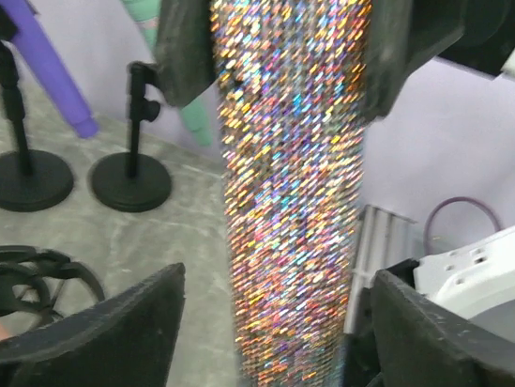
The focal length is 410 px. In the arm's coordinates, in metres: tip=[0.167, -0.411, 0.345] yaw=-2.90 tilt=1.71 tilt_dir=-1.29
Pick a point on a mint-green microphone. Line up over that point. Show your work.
Mint-green microphone: pixel (197, 123)
Going straight down, the gripper lands: below the picture
Error right in the picture ~ -0.077 m
Error up in the picture ~ 0.381 m
Picture right, in the arm's axes = (cos(yaw), sin(yaw)) = (cos(-2.90), sin(-2.90)) = (-0.971, -0.239)
Picture up, in the arm's axes = (-sin(yaw), cos(yaw)) = (0.239, -0.971)
Move = error right * picture right + error up * picture up = -0.077 * (-0.971, -0.239) + 0.381 * (0.239, -0.971) = (0.166, -0.352) m
Target = tip + move = (0.167, -0.411) + (0.166, -0.352) = (0.333, -0.763) m
Length of the move = sqrt(0.166**2 + (-0.352)**2) = 0.389 m
Lined up to begin with (within 0.02 m)? 0.389 >= 0.02, so no
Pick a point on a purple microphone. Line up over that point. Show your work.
Purple microphone: pixel (49, 66)
Going straight down, the gripper lands: below the picture
Error right in the picture ~ -0.226 m
Error up in the picture ~ 0.318 m
Picture right, in the arm's axes = (cos(yaw), sin(yaw)) = (cos(-2.90), sin(-2.90)) = (-0.971, -0.239)
Picture up, in the arm's axes = (-sin(yaw), cos(yaw)) = (0.239, -0.971)
Move = error right * picture right + error up * picture up = -0.226 * (-0.971, -0.239) + 0.318 * (0.239, -0.971) = (0.295, -0.255) m
Target = tip + move = (0.167, -0.411) + (0.295, -0.255) = (0.462, -0.666) m
Length of the move = sqrt(0.295**2 + (-0.255)**2) = 0.390 m
Lined up to begin with (within 0.02 m)? 0.390 >= 0.02, so no
